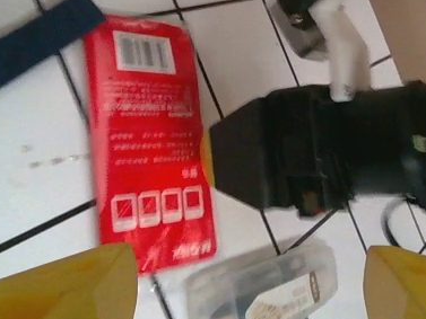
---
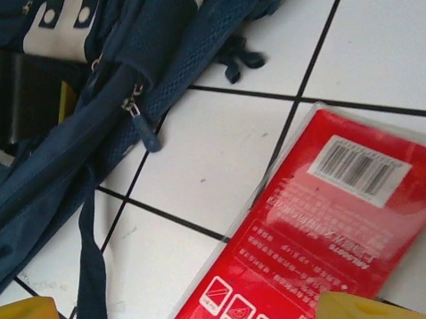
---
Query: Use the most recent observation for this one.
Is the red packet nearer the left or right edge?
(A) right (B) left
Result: (A)
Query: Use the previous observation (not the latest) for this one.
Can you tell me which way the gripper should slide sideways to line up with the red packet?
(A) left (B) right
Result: (A)
